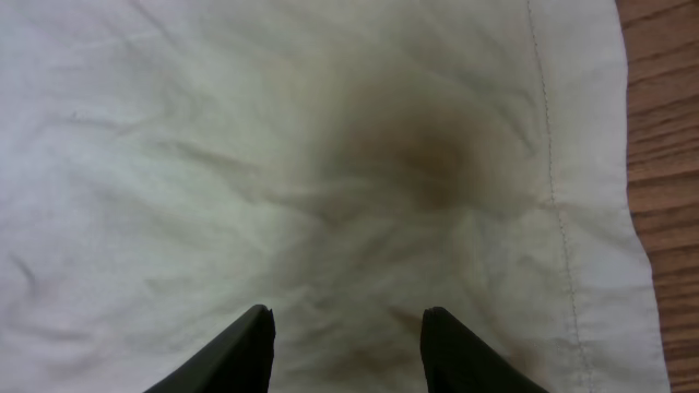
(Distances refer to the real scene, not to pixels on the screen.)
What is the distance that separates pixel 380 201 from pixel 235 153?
0.061 metres

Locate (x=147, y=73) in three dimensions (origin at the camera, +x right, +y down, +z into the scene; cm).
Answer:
(-7.9, -4.8, 13.9)

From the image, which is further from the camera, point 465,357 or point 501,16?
point 501,16

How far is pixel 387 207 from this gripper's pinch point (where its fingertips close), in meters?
0.056

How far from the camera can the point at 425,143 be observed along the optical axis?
13.3 cm

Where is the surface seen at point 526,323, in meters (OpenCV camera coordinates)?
(0.074, 0.052, 0.143)

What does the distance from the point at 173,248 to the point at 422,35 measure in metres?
0.133

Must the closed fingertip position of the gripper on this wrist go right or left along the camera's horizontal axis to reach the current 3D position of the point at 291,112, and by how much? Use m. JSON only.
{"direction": "left", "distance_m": 0.021}

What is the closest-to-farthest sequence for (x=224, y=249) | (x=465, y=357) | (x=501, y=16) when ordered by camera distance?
(x=465, y=357), (x=501, y=16), (x=224, y=249)

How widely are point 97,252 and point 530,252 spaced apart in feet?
0.606

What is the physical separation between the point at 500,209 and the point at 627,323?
70 millimetres

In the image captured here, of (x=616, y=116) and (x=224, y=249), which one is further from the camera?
(x=224, y=249)

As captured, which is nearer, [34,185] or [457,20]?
[457,20]

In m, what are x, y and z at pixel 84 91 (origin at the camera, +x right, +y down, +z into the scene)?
(-0.107, -0.043, 0.144)

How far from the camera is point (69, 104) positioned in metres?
0.145

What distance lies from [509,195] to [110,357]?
0.638 ft

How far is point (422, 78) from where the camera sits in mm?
129

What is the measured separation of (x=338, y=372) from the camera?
15.7 centimetres

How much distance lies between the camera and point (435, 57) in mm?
127

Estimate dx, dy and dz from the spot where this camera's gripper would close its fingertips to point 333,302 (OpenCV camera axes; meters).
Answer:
(-0.005, 0.011, 0.056)

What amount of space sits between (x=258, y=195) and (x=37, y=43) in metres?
0.108

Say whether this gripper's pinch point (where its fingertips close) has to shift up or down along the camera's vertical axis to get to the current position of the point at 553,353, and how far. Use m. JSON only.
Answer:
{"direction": "down", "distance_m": 0.030}

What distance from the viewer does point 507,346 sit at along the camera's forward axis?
0.480 feet

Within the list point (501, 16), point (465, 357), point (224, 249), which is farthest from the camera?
point (224, 249)

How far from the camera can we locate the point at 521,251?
0.138m

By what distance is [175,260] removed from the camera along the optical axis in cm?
15.4

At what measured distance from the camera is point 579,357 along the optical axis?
0.472 feet
